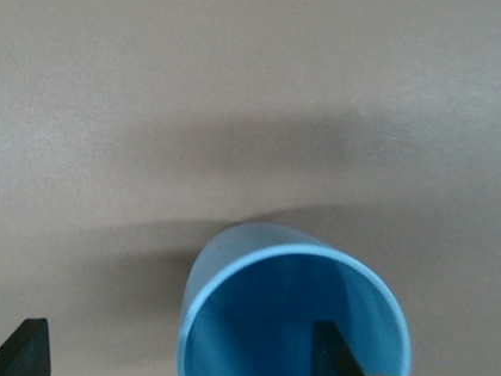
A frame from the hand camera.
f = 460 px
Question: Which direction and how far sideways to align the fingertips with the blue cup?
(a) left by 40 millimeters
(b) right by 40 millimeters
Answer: (b)

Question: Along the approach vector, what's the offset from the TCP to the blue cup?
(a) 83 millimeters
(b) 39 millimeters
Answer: (a)

